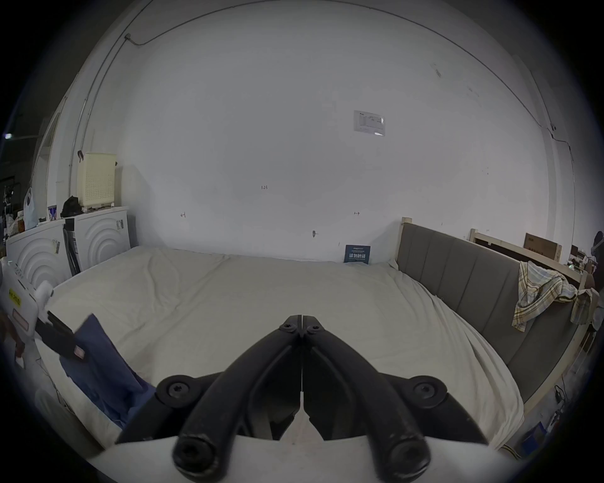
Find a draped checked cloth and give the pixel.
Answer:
(539, 294)

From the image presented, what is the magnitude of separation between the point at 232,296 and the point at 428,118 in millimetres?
1749

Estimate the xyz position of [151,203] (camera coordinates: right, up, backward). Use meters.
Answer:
(-1.268, 0.325, -1.135)

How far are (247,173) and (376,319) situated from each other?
1088mm

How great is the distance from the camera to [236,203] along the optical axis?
1131mm

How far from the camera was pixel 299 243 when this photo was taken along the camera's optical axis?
1.185 m

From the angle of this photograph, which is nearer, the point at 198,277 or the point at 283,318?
the point at 283,318

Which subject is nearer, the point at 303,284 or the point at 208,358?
the point at 208,358

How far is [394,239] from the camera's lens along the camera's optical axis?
1168 mm

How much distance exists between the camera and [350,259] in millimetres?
1206

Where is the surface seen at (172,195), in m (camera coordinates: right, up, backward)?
(-1.004, 0.362, -1.119)

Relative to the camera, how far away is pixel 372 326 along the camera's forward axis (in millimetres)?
523

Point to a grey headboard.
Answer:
(464, 270)

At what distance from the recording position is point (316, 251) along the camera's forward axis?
1197mm

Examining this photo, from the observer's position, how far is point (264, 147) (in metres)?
1.044

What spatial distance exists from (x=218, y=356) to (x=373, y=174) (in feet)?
4.061

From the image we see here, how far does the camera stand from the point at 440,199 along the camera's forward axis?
1.087 metres

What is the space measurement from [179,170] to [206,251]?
0.662 m

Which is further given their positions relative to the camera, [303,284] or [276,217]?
[276,217]
